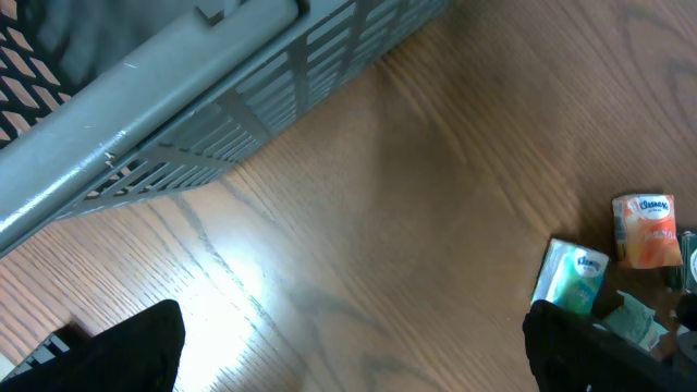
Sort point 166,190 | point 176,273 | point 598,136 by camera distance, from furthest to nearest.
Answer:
point 598,136
point 176,273
point 166,190

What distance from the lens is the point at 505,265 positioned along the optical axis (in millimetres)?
370

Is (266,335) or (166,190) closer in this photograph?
(166,190)

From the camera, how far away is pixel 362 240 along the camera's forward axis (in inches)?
14.02

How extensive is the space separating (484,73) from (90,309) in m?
0.455

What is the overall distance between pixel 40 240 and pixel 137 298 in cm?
10.4

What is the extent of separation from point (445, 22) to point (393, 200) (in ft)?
0.639

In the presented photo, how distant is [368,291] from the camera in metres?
0.356

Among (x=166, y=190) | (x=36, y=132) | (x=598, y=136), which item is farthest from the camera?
(x=598, y=136)

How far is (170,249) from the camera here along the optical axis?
339 millimetres

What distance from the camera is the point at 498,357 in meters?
0.368

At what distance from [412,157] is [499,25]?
171mm

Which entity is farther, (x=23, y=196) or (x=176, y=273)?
(x=176, y=273)

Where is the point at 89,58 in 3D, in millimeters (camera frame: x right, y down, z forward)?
(-240, -128, 322)

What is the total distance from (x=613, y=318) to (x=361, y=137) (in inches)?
12.70

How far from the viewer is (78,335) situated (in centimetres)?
33.0

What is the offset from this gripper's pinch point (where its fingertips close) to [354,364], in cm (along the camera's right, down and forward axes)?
(0.4, 13.4, 25.9)

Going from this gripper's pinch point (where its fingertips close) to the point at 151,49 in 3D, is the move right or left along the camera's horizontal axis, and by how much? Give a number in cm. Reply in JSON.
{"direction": "left", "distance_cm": 6.0}

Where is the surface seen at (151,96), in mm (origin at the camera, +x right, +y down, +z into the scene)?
(-61, -31, 108)

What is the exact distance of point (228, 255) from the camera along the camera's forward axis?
0.344 meters

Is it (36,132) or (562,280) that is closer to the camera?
(36,132)

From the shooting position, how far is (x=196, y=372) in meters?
0.340

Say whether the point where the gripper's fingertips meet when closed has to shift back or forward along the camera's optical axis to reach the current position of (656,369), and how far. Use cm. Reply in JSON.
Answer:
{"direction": "back", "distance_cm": 3.3}

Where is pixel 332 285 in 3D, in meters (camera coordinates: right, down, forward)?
(-0.018, 0.088, 0.353)

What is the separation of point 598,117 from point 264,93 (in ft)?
1.240

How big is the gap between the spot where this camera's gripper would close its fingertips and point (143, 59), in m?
0.099

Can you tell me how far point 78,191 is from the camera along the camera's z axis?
0.382ft
